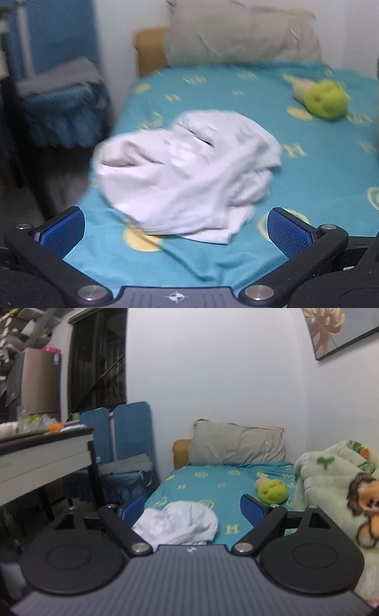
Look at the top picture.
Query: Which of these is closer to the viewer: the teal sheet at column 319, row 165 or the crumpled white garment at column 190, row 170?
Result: The crumpled white garment is in front.
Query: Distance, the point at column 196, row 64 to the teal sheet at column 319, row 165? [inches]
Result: Around 30.6 in, point to point.
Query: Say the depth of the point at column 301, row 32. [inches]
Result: Estimated at 42.7 in.
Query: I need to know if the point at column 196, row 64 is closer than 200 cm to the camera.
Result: Yep
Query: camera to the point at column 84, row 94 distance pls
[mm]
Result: Roughly 974 mm.
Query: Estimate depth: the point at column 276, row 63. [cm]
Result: I'd estimate 109.1 cm.
